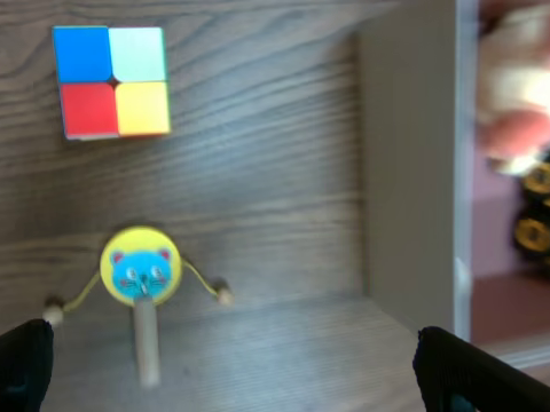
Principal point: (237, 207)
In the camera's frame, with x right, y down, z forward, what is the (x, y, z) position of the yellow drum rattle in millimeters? (-59, 34, 232)
